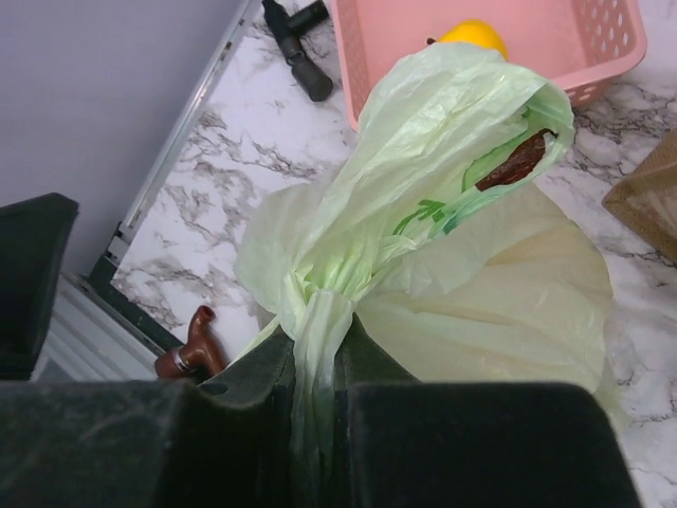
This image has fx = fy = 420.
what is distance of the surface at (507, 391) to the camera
1.3 inches
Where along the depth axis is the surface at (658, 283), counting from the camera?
12.9 inches
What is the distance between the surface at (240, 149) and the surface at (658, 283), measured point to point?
16.2 inches
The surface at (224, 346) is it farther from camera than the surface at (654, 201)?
yes
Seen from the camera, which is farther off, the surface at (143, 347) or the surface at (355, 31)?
the surface at (143, 347)
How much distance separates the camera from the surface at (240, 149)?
18.0 inches
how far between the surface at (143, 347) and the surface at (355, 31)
16.1 inches
